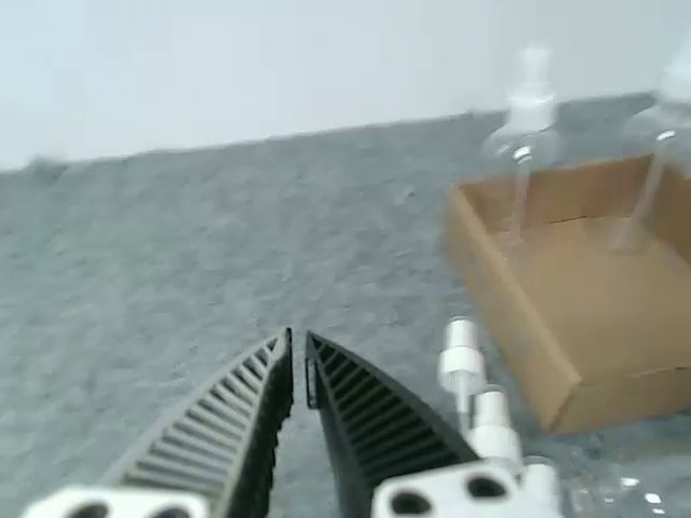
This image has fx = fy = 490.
1. distance camera the surface at (591, 353)
(Unit: cm) No need to be exact. Digits only.
31
2. Which is closer to the camera if you compare the surface at (475, 161) and the surface at (321, 319)?
surface at (321, 319)
3. how far away is the surface at (572, 112) from the camera in this shot
(Unit: cm) No need to be exact. Digits only.
55
4. So how far away from us is the surface at (56, 323) in this picture (cm)? No need to be exact. Digits only.
35
5. What's the distance from my viewpoint to the surface at (347, 106) (cm)? No need to be exact. Digits only.
56
6. how far between the surface at (591, 353) and the surface at (347, 106)
(Unit: cm) No need to be exact. Digits only.
38
7. what depth is the surface at (563, 412) at
(Unit: cm) No need to be exact. Digits only.
26
8. distance the surface at (321, 319) and the surface at (572, 112)
(Unit: cm) No need to be exact. Digits only.
40
